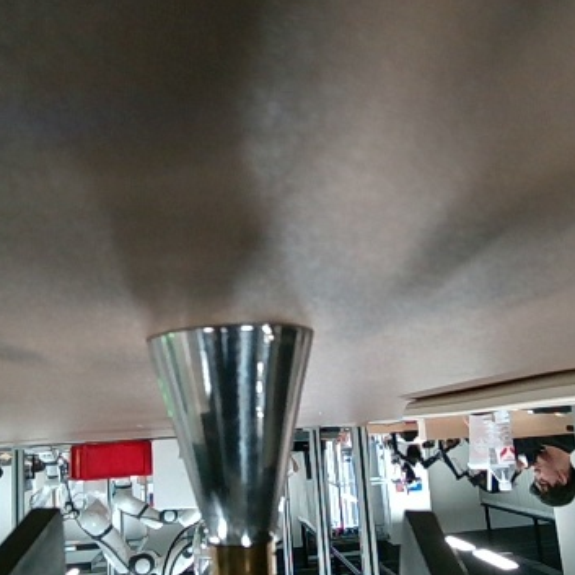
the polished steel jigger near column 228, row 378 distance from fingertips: 5.3 cm.
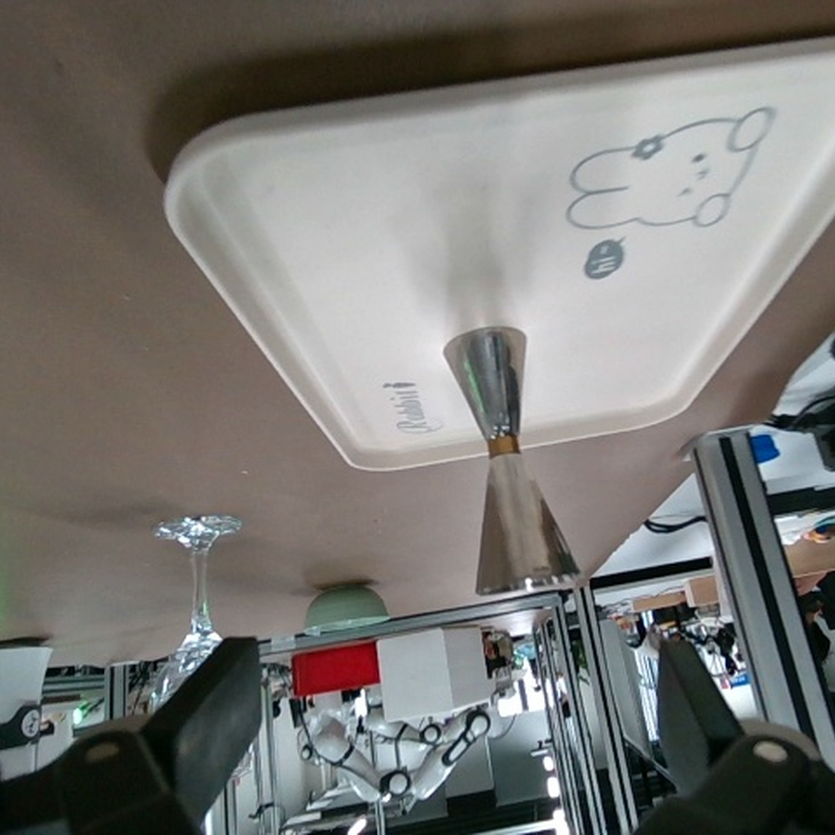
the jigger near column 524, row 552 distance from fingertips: 11.6 cm.
